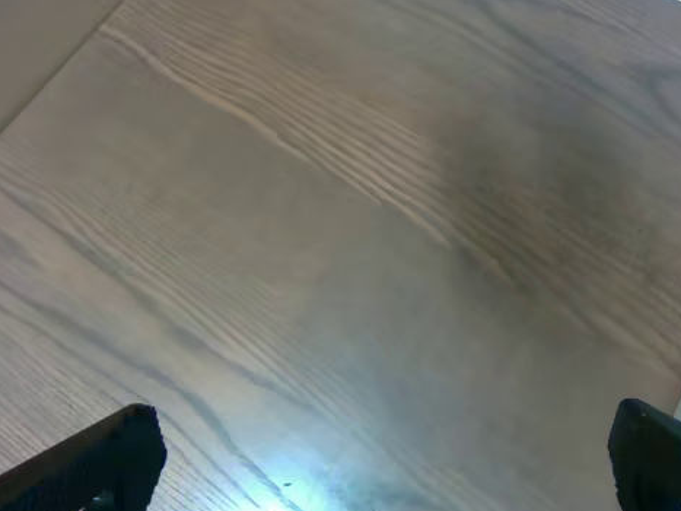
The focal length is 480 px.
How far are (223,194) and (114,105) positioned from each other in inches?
6.29

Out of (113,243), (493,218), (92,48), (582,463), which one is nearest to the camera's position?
(582,463)

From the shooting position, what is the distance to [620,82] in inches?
17.36

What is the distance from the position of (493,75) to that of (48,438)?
0.523 metres

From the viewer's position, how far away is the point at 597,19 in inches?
18.17

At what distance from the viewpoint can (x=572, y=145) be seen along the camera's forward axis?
1.411 feet

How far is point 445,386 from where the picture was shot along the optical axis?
15.29 inches

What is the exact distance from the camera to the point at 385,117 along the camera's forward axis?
460 millimetres

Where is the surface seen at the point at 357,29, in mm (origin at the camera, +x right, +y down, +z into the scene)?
(19, -234, 491)

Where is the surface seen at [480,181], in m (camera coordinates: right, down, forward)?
(0.130, -0.068, 0.431)

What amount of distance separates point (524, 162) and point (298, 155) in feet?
0.701

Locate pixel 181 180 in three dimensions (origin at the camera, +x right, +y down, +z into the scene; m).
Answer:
(-0.152, -0.072, 0.468)

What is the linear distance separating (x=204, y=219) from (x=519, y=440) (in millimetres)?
337

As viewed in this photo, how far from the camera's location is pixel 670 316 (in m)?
0.380

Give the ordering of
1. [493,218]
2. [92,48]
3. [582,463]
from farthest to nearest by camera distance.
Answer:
[92,48] → [493,218] → [582,463]

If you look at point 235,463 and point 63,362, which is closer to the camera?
point 235,463

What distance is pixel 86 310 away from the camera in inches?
17.48

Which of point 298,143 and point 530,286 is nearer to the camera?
point 530,286

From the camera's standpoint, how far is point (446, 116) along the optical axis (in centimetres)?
45.3

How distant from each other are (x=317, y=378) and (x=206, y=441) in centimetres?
10.5

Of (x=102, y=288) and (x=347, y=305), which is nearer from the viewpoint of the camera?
(x=347, y=305)

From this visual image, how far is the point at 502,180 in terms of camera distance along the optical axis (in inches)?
16.90

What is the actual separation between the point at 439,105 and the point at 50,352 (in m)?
0.425
